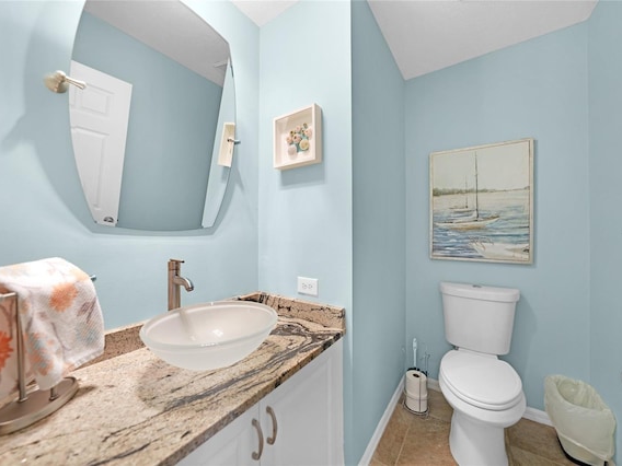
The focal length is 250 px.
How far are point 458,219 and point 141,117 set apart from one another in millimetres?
1959

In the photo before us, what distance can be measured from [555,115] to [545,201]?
535mm

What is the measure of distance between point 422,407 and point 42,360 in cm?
196

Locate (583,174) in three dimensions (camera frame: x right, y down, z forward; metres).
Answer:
(1.62, -0.35, 1.51)

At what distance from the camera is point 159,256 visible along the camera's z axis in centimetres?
103

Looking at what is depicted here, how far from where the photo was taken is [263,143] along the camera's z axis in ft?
4.74

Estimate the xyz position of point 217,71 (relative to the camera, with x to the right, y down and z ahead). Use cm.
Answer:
(-46, -79, 124)

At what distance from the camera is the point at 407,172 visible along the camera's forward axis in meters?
2.06

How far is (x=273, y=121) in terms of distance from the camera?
4.46ft

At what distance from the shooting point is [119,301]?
0.91 meters

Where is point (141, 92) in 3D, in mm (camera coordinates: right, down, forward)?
(-655, -544, 985)

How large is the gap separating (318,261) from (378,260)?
42cm

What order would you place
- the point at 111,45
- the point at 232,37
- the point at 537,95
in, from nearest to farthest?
the point at 111,45 → the point at 232,37 → the point at 537,95

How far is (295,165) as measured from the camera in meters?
1.28

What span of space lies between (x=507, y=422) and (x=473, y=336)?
54 cm

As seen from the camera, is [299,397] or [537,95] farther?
[537,95]

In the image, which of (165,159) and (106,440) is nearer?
(106,440)

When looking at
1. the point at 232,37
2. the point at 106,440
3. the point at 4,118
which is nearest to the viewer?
the point at 106,440

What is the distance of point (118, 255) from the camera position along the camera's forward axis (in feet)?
3.01

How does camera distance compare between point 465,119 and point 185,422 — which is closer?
point 185,422

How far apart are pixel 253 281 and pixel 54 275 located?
0.87 metres

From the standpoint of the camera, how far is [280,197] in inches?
54.1

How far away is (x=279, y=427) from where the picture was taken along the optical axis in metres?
0.82
